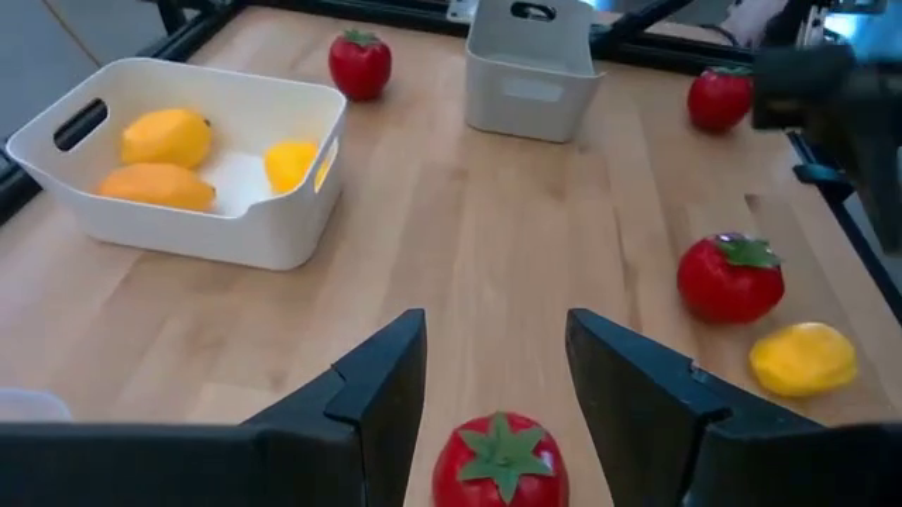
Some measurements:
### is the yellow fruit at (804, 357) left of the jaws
no

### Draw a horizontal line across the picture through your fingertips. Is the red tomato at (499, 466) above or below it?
below

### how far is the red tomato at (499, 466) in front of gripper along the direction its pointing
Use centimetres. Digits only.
6.8

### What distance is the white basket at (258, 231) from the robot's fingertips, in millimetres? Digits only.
246

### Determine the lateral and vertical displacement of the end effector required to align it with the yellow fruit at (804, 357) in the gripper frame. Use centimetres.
right 21.7 / down 10.6

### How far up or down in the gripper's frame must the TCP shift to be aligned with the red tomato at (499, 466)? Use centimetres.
down 10.7

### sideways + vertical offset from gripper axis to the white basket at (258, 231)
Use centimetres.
left 14.3 / down 3.3

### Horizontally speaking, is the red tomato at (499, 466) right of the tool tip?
yes

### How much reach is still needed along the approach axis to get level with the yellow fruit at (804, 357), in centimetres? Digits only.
16.0

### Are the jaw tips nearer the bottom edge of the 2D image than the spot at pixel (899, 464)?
no

